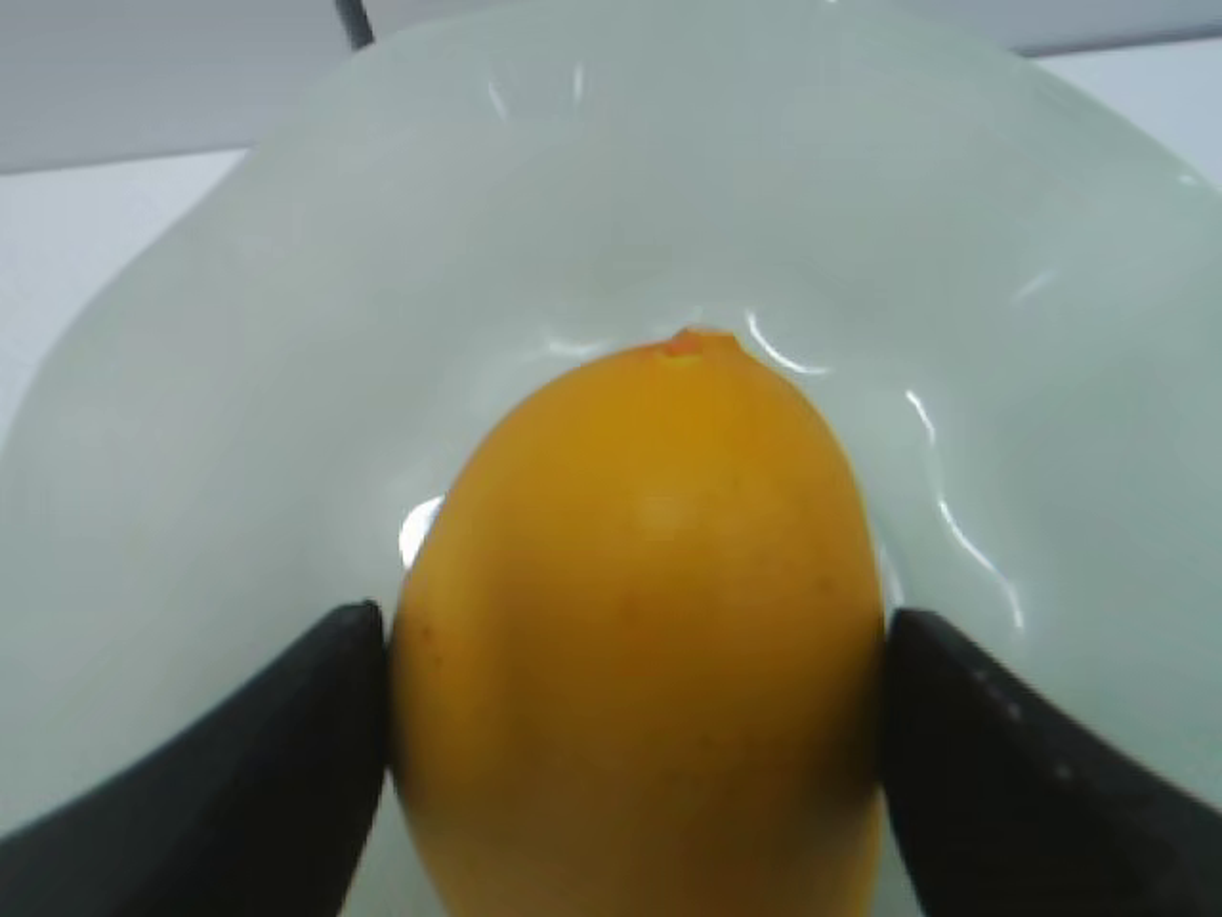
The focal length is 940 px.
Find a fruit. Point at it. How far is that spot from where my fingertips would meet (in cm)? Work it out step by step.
Where the fingertips would meet: at (632, 704), depth ≈ 12.0 cm
Fruit: at (638, 633), depth ≈ 9.5 cm
Forward = object depth - fingertip depth = 9.5 - 12.0 = -2.5 cm
Right of the fingertips ≈ 0.0 cm
Down from the fingertips ≈ -1.4 cm
Total distance = sqrt(forward^2 + right^2 + down^2) = sqrt((-2.5)^2 + 0.0^2 + (-1.4)^2) = 2.9 cm
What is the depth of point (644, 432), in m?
0.102
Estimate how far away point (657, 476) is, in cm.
9.9
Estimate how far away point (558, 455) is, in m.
0.103
